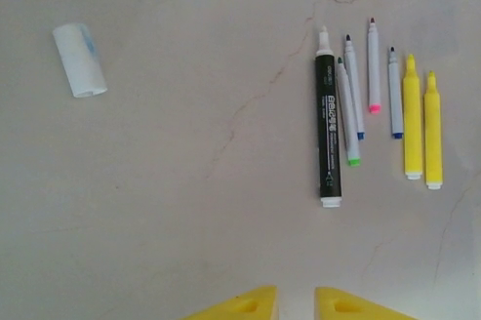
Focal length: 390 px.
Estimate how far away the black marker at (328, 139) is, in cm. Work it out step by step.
Real size ~ 13.7 cm
Edges: (323, 26), (331, 207)
Size in the image = sqrt((331 - 323)**2 + (207 - 26)**2) = 181 px
Depth = focal length * real size / size in the image = 390 * 13.7 / 181 = 29.5 cm
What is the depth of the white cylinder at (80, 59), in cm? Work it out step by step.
Real size ~ 1.6 cm
Edges: (62, 65), (97, 54)
Size in the image = sqrt((97 - 62)**2 + (65 - 54)**2) = 37 px
Depth = focal length * real size / size in the image = 390 * 1.6 / 37 = 16.9 cm
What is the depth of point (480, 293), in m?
0.443
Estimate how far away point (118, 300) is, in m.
0.185
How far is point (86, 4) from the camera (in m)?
0.188
